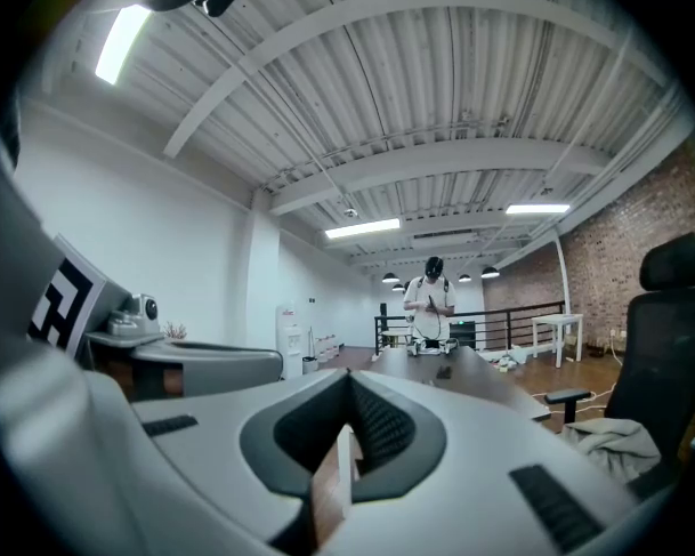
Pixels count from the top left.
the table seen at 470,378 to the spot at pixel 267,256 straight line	2.67 meters
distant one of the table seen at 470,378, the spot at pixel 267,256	the spot at pixel 267,256
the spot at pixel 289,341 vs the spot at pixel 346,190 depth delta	0.56 meters
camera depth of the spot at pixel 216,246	1.91 meters
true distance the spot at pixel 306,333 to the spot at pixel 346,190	2.86 meters
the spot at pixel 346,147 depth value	1.76 meters
